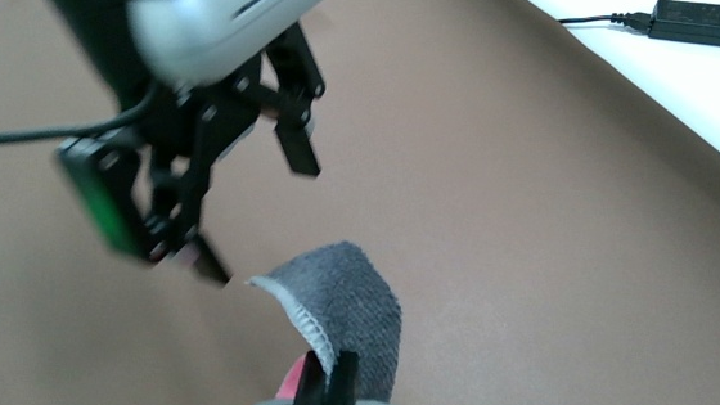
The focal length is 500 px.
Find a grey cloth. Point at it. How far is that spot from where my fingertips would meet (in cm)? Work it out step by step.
Where the fingertips would meet: pixel (334, 381), depth ≈ 16.4 cm
Grey cloth: pixel (331, 291), depth ≈ 16.6 cm
Forward = object depth - fingertip depth = 16.6 - 16.4 = 0.2 cm
Right of the fingertips ≈ -0.1 cm
Down from the fingertips ≈ -2.9 cm
Distance = sqrt(forward^2 + right^2 + down^2) = sqrt(0.2^2 + (-0.1)^2 + (-2.9)^2) = 2.9 cm
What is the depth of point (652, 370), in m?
0.452
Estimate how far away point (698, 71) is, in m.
0.624
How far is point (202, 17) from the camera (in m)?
0.153
